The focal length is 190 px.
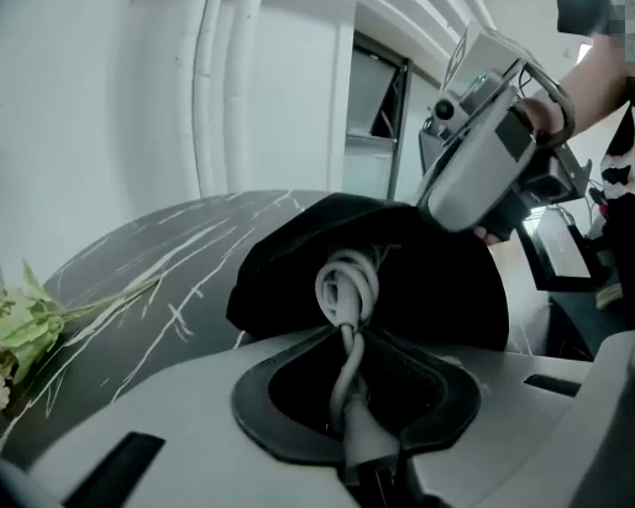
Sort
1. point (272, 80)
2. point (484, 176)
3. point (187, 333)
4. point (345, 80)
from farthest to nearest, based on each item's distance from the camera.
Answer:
point (345, 80)
point (272, 80)
point (187, 333)
point (484, 176)

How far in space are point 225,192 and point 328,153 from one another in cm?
62.8

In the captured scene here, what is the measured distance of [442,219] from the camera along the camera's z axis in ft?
0.23

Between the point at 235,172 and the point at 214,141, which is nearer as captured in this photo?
the point at 214,141

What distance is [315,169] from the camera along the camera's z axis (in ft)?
3.28

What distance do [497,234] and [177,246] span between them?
38.5 cm

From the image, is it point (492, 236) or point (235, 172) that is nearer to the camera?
point (492, 236)

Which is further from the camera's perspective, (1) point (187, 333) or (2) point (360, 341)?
(1) point (187, 333)

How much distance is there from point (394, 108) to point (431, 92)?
602 millimetres

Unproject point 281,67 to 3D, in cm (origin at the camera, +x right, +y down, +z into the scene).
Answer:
(-20.0, -83.5, 61.7)

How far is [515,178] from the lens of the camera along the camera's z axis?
2.06 inches

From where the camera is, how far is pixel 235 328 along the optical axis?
15.6 centimetres

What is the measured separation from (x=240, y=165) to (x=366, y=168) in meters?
1.29

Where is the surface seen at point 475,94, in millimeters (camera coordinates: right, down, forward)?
(109, -114, 76)

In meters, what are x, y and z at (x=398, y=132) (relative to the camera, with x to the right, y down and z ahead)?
(0.740, -1.146, 1.439)

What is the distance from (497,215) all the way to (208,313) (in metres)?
0.25

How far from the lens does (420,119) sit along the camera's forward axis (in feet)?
4.76

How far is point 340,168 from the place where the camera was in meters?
1.08

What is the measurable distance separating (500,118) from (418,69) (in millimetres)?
2182

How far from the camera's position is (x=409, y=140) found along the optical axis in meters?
1.51

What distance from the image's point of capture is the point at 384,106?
1.42 meters

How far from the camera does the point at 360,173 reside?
5.173ft

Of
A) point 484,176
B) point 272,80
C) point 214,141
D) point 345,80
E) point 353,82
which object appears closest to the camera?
point 484,176
